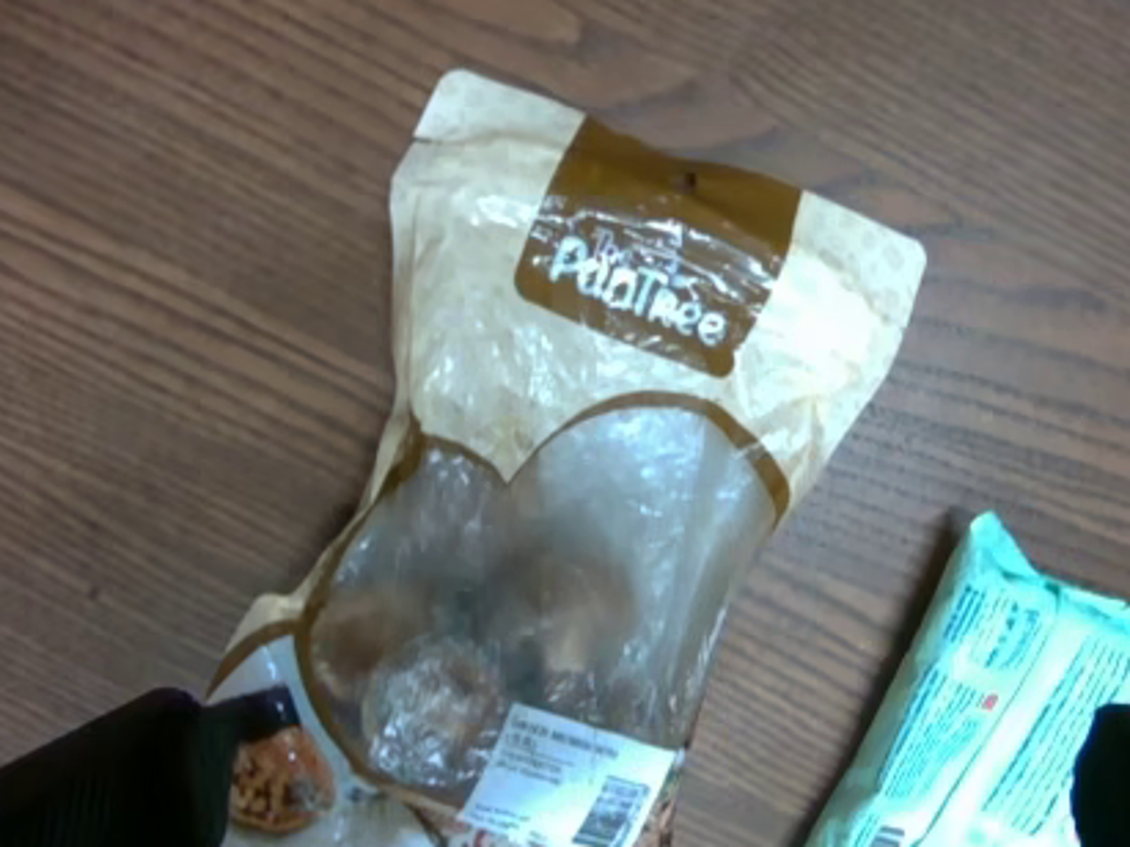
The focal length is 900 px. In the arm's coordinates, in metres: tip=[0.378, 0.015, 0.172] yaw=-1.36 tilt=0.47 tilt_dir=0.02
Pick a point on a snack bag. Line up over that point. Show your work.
Snack bag: at (655, 306)
Spot straight below the gripper: (588, 556)
Gap right in the image ≈ 0.019 m
Gap up in the image ≈ 0.070 m
Image right, in the arm's axes = (cos(yaw), sin(yaw)) = (cos(-1.36), sin(-1.36)) = (0.209, -0.978)
Image up, in the arm's axes = (-sin(yaw), cos(yaw)) = (0.978, 0.209)
Move = gap right × image right + gap up × image up = 0.019 × (0.209, -0.978) + 0.070 × (0.978, 0.209) = (0.072, -0.004) m
Target = tip + move = (0.378, 0.015) + (0.072, -0.004) = (0.450, 0.011) m
Distance to move = √(0.072² + (-0.004)²) = 0.072 m
Lined up already (within 0.02 m)? 0.072 ≥ 0.02, so no
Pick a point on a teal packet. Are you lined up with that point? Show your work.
Teal packet: at (944, 842)
Spot straight below the gripper: (588, 556)
Gap right in the image ≈ 0.106 m
Gap up in the image ≈ -0.087 m
Image right, in the arm's axes = (cos(yaw), sin(yaw)) = (cos(-1.36), sin(-1.36)) = (0.209, -0.978)
Image up, in the arm's axes = (-sin(yaw), cos(yaw)) = (0.978, 0.209)
Move = gap right × image right + gap up × image up = 0.106 × (0.209, -0.978) + (-0.087) × (0.978, 0.209) = (-0.063, -0.122) m
Target = tip + move = (0.378, 0.015) + (-0.063, -0.122) = (0.315, -0.107) m
Distance to move = √((-0.063)² + (-0.122)²) = 0.137 m
Lined up (within 0.02 m)? 0.137 ≥ 0.02, so no
